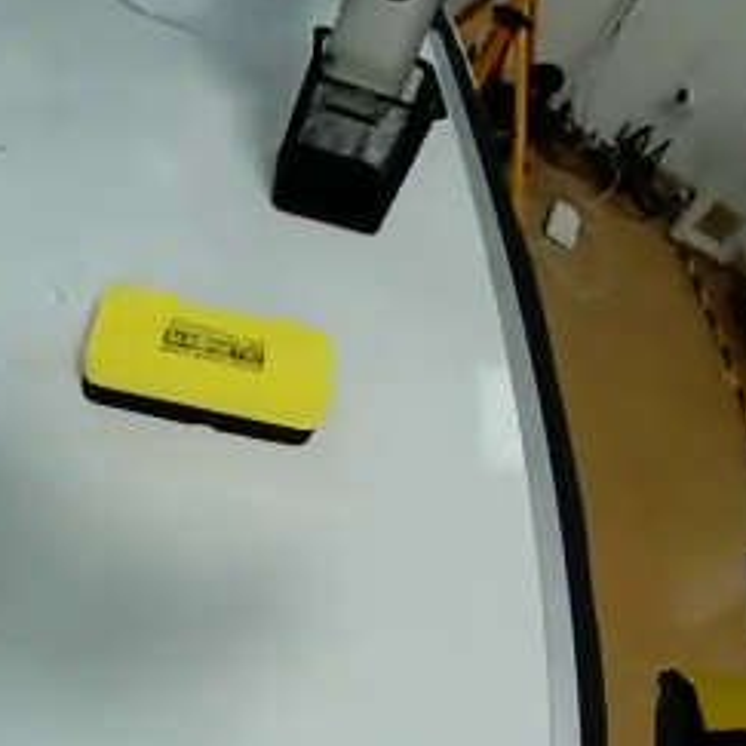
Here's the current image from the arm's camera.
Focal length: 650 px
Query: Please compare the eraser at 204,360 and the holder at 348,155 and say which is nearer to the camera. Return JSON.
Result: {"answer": "eraser"}
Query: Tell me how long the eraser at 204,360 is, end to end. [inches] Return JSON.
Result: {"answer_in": 4.4}
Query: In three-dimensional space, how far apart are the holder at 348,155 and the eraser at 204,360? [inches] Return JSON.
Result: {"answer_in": 6.3}
